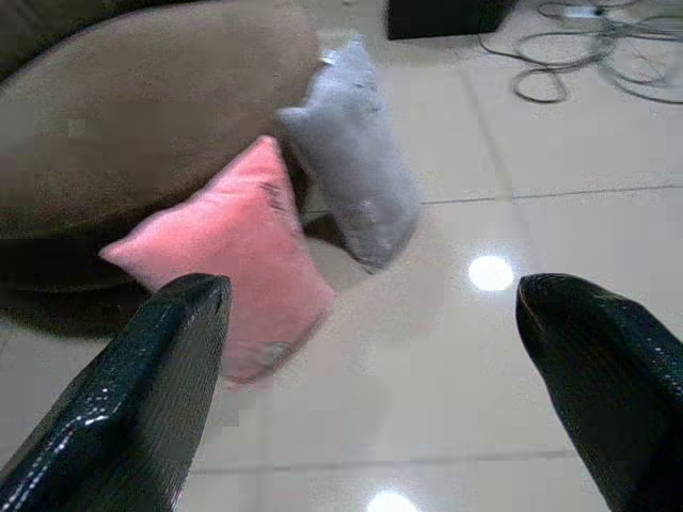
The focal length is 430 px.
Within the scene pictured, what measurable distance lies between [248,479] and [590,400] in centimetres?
75.8

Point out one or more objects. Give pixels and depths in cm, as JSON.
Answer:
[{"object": "grey pillow", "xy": [359, 176], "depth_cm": 80.8}, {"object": "pink pillow", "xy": [239, 257], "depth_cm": 62.7}]

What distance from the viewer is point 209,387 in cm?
9.3

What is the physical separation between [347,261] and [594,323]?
2.919 feet

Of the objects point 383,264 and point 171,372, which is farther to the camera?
point 383,264

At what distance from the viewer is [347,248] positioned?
3.234 feet

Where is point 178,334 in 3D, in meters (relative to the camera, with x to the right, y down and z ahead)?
(-0.026, 0.014, 0.071)

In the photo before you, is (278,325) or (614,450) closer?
(614,450)

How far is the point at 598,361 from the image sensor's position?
0.073 m

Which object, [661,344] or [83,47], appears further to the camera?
[83,47]

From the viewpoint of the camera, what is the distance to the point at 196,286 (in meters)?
0.088

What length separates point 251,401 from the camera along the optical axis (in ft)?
2.607

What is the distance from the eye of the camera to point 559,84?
1296mm

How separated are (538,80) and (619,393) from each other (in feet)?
4.824

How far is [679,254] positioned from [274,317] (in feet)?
2.756

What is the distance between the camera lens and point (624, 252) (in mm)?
914

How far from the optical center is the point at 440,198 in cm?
105.4

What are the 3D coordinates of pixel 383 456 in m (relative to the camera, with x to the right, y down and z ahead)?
(0.075, 0.343, 0.722)
